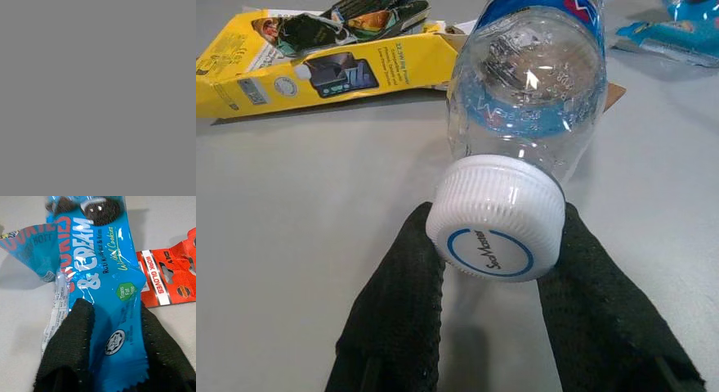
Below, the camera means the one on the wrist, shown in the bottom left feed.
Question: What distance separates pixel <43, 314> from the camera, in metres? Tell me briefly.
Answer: From the viewpoint of this photo, pixel <43, 314> is 0.113 m away.

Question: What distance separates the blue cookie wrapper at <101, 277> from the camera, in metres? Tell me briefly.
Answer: From the viewpoint of this photo, the blue cookie wrapper at <101, 277> is 0.120 m away.

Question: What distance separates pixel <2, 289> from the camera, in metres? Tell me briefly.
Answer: From the viewpoint of this photo, pixel <2, 289> is 0.137 m away.

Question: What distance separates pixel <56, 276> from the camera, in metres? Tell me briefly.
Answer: From the viewpoint of this photo, pixel <56, 276> is 0.133 m away.

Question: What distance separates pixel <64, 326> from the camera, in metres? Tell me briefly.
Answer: From the viewpoint of this photo, pixel <64, 326> is 0.073 m away.

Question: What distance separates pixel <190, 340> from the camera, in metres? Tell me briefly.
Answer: From the viewpoint of this photo, pixel <190, 340> is 0.085 m away.

